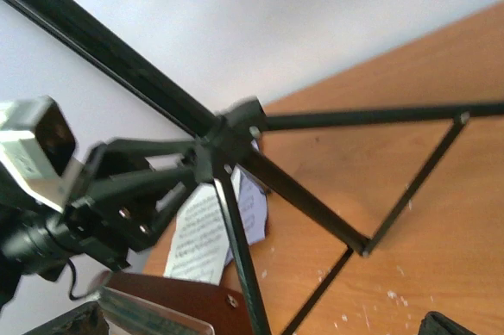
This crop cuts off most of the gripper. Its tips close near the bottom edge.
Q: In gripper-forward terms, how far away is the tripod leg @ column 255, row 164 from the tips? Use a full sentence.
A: The remaining forward travel before the fingers are even with the tripod leg @ column 255, row 164 is 16.7 cm.
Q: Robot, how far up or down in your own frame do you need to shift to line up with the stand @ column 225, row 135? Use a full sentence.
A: The up/down move of the end effector in its own frame that lines it up with the stand @ column 225, row 135 is 0.9 cm up.
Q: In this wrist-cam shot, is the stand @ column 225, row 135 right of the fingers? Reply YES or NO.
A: NO
